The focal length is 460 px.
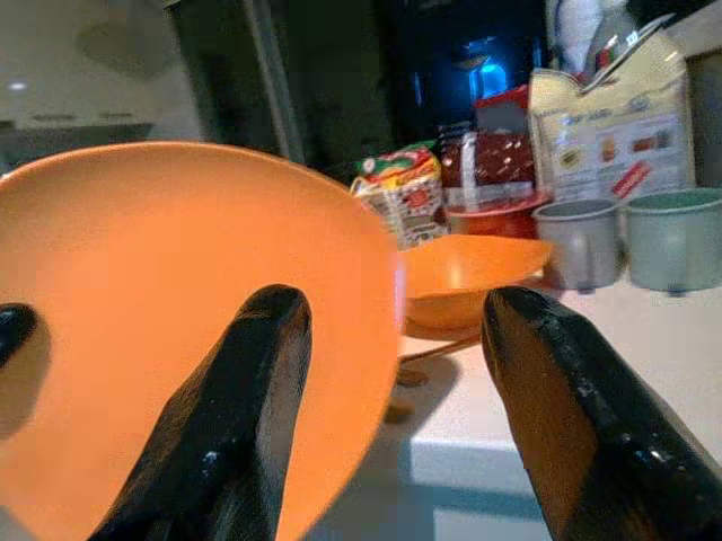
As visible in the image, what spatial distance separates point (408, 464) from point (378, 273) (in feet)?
0.42

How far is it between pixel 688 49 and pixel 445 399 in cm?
42.5

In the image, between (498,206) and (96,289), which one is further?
(498,206)

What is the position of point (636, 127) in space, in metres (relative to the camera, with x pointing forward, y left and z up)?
(0.485, -0.300, 0.148)

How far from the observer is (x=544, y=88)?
1.767 ft

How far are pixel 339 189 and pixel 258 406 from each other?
221 millimetres

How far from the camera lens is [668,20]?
0.49 m

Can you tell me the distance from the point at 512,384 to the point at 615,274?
1.441ft

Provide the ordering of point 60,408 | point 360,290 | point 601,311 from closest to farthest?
point 60,408 < point 360,290 < point 601,311

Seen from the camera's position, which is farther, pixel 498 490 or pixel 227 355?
pixel 498 490

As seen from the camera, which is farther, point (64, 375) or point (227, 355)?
point (64, 375)

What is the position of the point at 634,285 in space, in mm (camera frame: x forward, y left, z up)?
(449, -275, -21)

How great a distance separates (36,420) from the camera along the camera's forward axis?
0.689 ft

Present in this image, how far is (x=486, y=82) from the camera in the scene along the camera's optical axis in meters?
0.73

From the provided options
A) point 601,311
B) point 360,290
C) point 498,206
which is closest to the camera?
point 360,290

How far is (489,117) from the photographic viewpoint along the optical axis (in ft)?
2.27

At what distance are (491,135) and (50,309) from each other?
22.43 inches

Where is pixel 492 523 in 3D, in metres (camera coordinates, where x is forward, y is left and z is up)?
(0.308, -0.091, -0.177)

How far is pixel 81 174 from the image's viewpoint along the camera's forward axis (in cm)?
23.0

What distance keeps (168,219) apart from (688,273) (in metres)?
0.43

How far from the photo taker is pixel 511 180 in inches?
24.15

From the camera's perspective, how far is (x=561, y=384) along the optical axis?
6.5 cm

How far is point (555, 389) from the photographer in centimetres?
6.7
